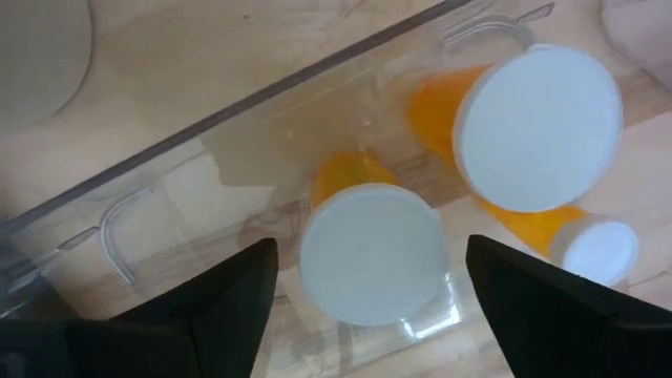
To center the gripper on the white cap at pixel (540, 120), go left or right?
right
